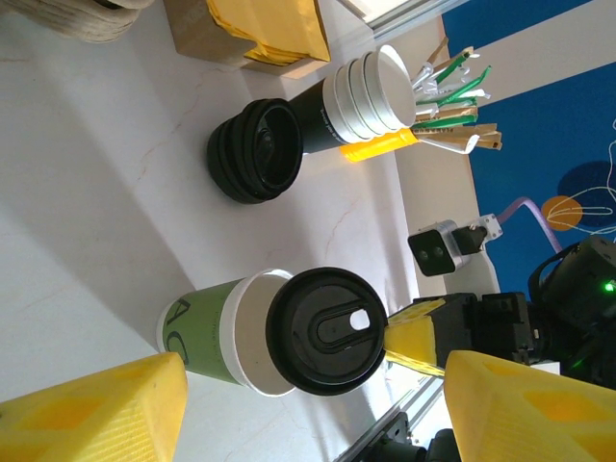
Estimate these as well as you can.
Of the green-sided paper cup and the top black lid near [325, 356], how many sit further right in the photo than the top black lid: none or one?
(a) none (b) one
(a)
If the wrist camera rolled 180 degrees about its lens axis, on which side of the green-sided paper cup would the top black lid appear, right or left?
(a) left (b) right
(a)
